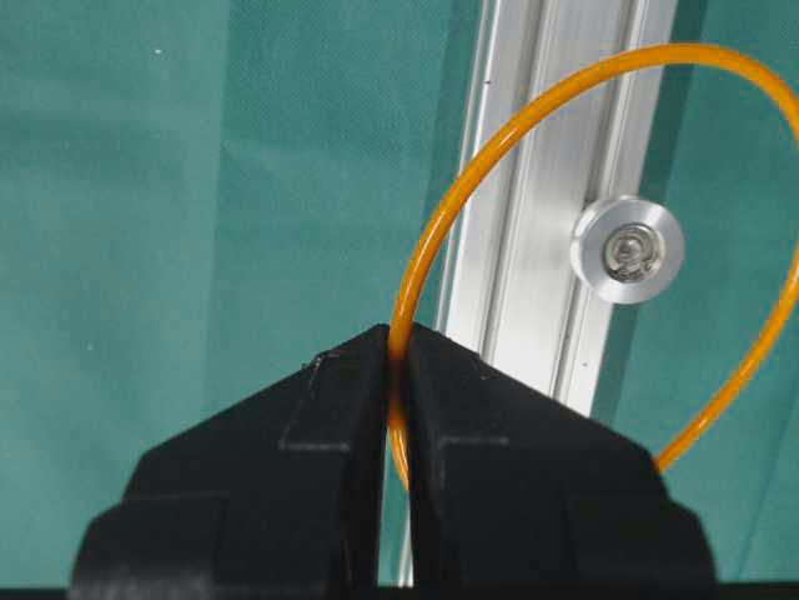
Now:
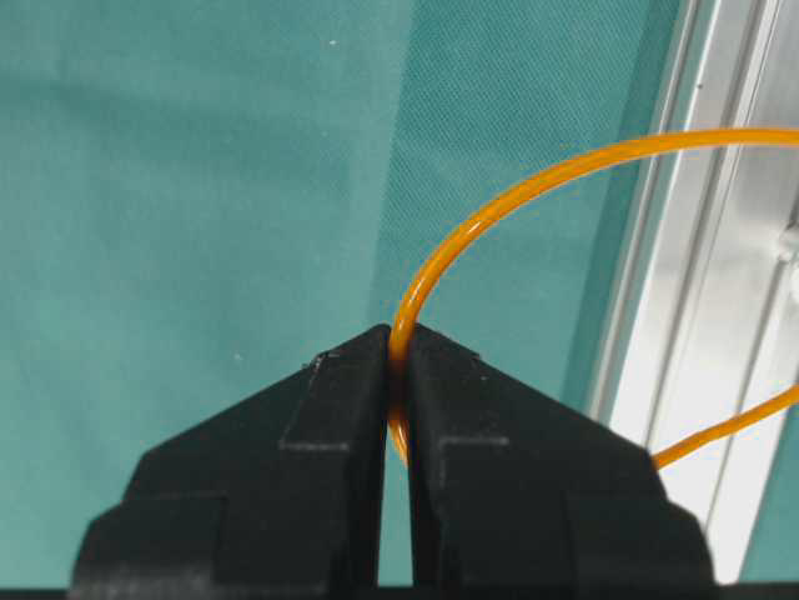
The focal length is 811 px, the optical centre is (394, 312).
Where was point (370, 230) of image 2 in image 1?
[207, 226]
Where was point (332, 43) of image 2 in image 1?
[157, 52]
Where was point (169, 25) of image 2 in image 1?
out of view
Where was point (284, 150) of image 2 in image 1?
[119, 153]
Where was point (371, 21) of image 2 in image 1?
[192, 29]
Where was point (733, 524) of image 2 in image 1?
hidden
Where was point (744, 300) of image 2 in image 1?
[550, 279]
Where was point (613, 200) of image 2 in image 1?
[434, 191]
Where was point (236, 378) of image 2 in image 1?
[91, 372]
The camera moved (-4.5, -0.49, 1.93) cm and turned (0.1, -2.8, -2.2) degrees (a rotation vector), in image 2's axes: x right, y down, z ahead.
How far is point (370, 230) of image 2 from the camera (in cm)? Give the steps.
Same point in image 1: (207, 226)
Lens distortion: small
With the camera's turn undone = (207, 226) rotated by (-0.1, 2.8, 2.2) degrees = (252, 222)
Disparity in x = 252 - 370 = -118 px
Pixels from centre = 252 - 394 = -142 px
Depth = (focal length * move right - pixels from centre * move ahead) / disparity = (811 * (-4.5) - (-142) * 1.93) / (-118) = (-3649.5 - (-274.06)) / (-118) = -3375.44 / (-118) = 28.6 cm
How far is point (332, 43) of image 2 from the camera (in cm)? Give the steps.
Same point in image 1: (157, 52)
Lens distortion: small
With the camera's turn undone = (157, 52) rotated by (-0.1, 2.8, 2.2) degrees = (209, 49)
Disparity in x = 209 - 332 = -123 px
Pixels from centre = 209 - 394 = -185 px
Depth = (focal length * move right - pixels from centre * move ahead) / disparity = (811 * (-4.5) - (-185) * 1.93) / (-123) = (-3649.5 - (-357.05)) / (-123) = -3292.45 / (-123) = 26.8 cm
